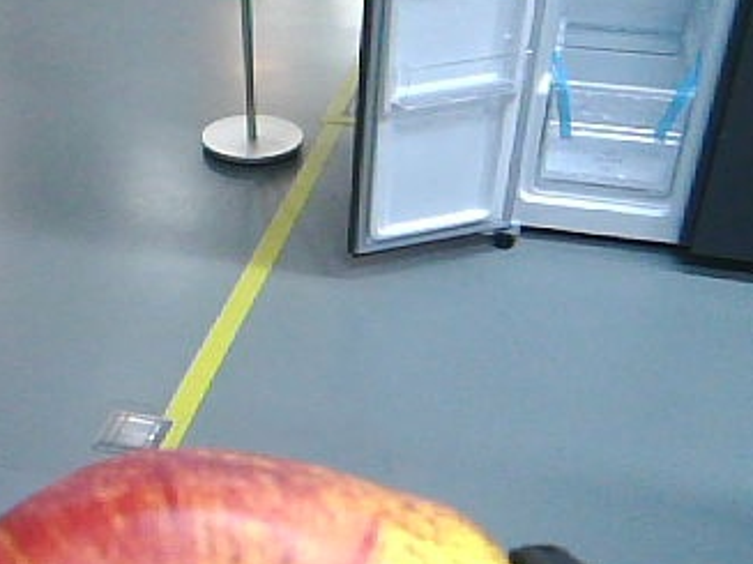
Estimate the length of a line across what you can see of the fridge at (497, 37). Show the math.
Actual size ~ 73.3 cm
Endpoints: (362, 37), (731, 37)
Size in the image = 731 - 362 = 369 px
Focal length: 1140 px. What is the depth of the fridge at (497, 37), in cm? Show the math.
Distance = focal length * actual size / size in the image = 1140 * 73.3 / 369 = 226.5 cm
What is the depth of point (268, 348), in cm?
224.7
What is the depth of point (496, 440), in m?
1.995
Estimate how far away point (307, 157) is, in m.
2.998
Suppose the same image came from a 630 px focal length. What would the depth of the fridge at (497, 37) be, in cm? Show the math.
Distance = focal length * actual size / size in the image = 630 * 73.3 / 369 = 125.1 cm
